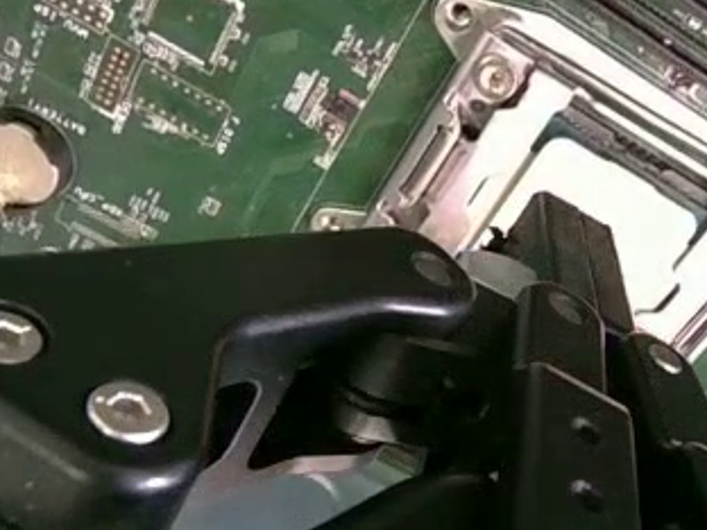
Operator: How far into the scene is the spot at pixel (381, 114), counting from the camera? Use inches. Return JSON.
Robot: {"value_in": 7.6}
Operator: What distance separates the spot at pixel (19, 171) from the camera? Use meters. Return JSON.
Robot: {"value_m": 0.210}
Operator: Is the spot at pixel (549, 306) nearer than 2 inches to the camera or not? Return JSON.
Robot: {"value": false}
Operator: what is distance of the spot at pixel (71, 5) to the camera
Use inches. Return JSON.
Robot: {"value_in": 7.7}
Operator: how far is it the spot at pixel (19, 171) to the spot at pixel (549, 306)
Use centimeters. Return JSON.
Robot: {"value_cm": 13.8}
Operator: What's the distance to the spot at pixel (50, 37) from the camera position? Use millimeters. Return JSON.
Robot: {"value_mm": 199}
